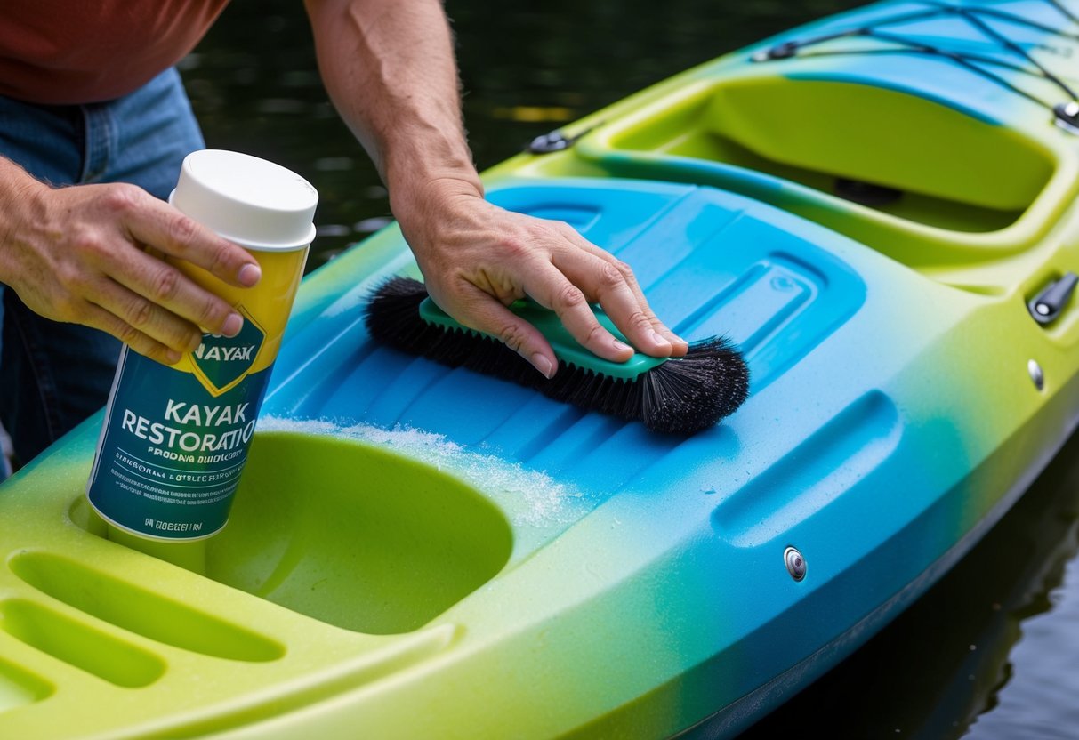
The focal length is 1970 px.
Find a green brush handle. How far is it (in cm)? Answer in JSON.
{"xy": [558, 339], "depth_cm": 131.2}
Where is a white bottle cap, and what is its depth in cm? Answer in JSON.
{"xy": [246, 199], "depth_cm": 109.1}
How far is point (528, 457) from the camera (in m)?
1.30
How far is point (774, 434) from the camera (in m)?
1.33
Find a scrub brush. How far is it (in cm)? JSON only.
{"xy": [579, 368], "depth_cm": 132.2}
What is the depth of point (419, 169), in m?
1.38
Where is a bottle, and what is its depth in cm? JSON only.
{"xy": [209, 383], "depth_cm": 113.5}
